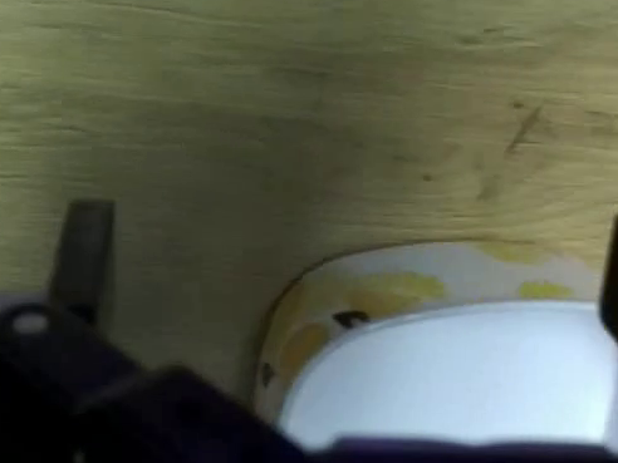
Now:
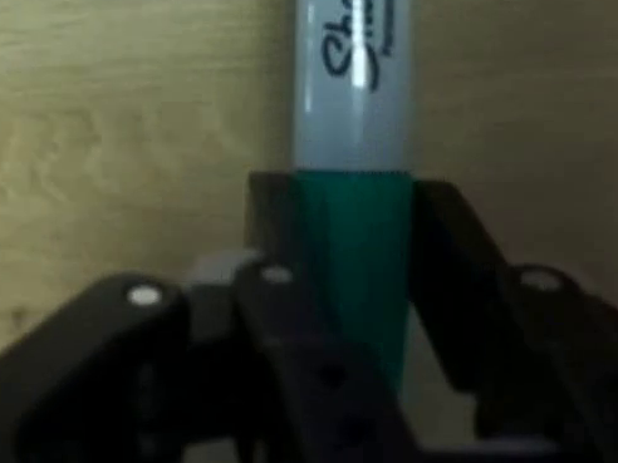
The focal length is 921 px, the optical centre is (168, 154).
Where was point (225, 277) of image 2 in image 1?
on the gripper
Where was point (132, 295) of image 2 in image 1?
on the gripper
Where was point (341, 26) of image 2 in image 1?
moved
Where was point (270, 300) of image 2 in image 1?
on the gripper
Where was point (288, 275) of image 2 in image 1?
on the gripper
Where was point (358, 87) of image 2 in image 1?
moved
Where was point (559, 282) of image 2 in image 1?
on the gripper
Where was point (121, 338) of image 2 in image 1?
on the gripper
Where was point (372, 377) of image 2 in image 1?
on the gripper
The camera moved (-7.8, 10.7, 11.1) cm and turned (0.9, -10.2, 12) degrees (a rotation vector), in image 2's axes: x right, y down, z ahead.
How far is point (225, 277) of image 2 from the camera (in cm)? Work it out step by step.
Match in image 1: it moves with the camera, so can't triangulate
Depth ≈ 13.7 cm
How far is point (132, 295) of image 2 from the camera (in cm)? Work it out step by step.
Match in image 1: it moves with the camera, so can't triangulate
Depth ≈ 12.0 cm
